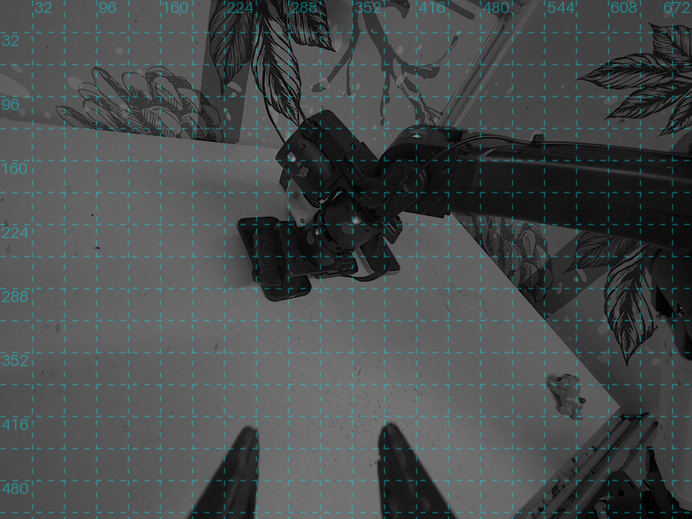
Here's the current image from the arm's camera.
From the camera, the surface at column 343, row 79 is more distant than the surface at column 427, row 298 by 99 mm.
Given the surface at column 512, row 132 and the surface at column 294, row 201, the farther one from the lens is the surface at column 512, row 132.
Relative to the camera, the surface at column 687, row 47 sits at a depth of 576 mm.
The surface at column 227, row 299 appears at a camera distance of 422 mm.
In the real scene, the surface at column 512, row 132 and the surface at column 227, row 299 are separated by 749 mm, point to point.
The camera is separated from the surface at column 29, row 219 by 366 mm.
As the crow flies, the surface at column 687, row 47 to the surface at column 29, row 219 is 1003 mm.
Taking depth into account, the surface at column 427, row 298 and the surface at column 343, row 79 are 470 mm apart.
